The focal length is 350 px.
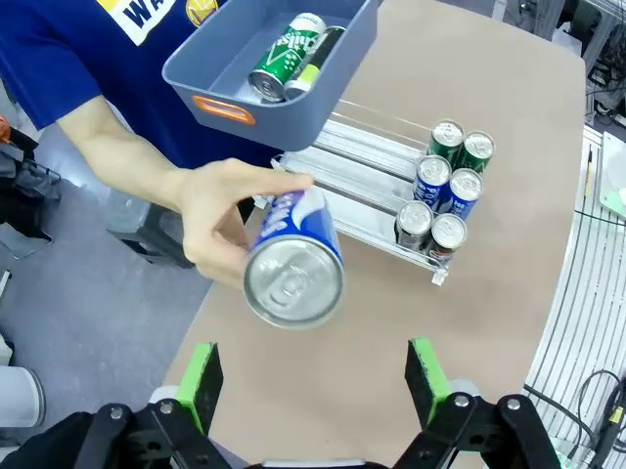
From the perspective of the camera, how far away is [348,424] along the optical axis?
0.536m

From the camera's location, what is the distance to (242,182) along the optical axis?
271 mm

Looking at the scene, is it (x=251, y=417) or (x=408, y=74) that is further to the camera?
(x=408, y=74)

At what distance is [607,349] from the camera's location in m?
0.587

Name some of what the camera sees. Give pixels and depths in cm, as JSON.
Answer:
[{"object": "blue can", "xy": [292, 269], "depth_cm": 19.6}]

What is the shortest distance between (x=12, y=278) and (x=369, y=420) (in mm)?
2629

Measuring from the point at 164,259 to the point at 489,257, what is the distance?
1494 millimetres

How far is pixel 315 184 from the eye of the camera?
2.202ft

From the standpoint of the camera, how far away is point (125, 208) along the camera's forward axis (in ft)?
4.335

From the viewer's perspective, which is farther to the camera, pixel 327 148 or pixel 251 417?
pixel 327 148

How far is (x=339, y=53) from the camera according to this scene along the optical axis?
33.7cm

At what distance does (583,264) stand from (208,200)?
0.824m

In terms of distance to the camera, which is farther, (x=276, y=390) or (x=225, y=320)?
(x=225, y=320)

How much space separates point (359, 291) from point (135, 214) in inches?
42.63

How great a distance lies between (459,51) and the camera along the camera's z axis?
72.9 cm

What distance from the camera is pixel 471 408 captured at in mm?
91

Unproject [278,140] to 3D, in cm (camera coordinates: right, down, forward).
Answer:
(-4.0, -10.5, 37.1)

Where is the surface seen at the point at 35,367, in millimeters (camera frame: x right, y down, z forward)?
(-1758, 824, 1598)
